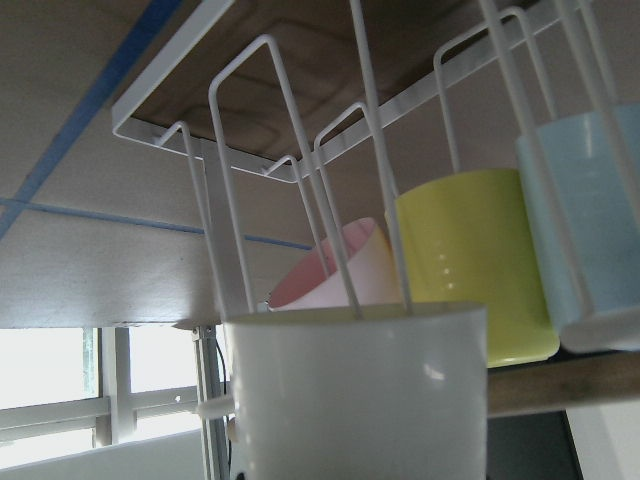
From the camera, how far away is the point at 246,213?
403 millimetres

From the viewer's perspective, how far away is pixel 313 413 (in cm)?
9.3

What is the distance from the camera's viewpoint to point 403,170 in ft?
1.226

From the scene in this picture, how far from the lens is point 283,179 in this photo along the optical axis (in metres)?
0.326

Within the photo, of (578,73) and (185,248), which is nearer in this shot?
(578,73)

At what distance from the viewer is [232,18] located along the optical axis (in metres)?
0.199

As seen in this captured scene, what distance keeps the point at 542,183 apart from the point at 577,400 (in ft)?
0.217

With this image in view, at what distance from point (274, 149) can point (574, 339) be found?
9.84 inches

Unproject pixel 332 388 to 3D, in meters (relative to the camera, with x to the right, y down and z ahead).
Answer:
(0.002, 0.030, 0.092)

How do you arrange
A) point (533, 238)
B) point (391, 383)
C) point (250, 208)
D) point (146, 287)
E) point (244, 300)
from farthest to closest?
point (146, 287)
point (250, 208)
point (244, 300)
point (533, 238)
point (391, 383)

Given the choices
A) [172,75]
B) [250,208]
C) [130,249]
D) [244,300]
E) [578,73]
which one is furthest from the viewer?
[130,249]

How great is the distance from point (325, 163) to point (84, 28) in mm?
162

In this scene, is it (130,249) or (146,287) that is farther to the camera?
(146,287)

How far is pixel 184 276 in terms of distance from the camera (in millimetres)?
547

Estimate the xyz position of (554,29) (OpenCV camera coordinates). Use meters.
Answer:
(0.124, -0.111, 0.244)

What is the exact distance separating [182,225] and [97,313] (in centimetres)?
32.3

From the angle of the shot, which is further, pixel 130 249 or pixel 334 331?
pixel 130 249

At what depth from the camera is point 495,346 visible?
0.638ft

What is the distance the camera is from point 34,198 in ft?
1.037

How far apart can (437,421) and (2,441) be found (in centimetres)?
217.5

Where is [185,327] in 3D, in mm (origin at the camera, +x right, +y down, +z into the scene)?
(-241, 158, 820)

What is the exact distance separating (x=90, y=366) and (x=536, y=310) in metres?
2.225

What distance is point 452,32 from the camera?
0.232 meters
